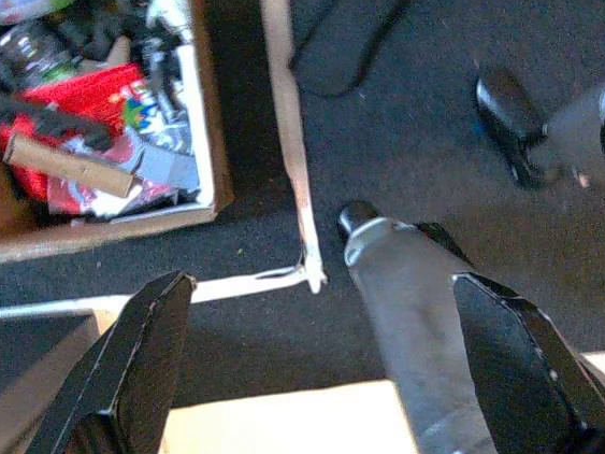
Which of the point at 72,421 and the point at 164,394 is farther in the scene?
the point at 164,394

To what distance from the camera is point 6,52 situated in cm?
52.7

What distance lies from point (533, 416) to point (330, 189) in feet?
2.02

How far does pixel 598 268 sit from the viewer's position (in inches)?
28.30

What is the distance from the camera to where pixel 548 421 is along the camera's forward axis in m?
0.07

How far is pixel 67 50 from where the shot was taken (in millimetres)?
560

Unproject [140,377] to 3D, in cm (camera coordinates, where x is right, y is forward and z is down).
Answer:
(-2.8, 7.4, 2.5)

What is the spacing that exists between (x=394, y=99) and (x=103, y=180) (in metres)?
0.43

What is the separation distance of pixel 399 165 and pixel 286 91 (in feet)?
0.67

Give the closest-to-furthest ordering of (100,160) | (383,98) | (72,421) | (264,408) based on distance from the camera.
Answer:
(72,421)
(100,160)
(383,98)
(264,408)

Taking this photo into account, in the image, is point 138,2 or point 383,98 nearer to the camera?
point 138,2

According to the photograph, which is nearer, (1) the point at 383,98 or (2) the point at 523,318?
(2) the point at 523,318

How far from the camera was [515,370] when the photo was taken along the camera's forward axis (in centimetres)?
8.1

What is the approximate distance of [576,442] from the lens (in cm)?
6.7

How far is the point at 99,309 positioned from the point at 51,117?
312 mm

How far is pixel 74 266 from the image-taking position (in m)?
0.70

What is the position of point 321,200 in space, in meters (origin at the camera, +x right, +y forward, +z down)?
(0.030, 0.686, -0.042)

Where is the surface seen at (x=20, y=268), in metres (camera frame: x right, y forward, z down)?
(-0.458, 0.698, 0.067)

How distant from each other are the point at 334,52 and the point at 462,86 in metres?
0.20

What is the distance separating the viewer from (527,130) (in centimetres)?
63.3

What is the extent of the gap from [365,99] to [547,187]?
1.042 feet

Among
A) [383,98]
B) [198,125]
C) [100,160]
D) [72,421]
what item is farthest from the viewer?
[383,98]

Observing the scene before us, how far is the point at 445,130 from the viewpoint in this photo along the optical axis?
0.67 metres
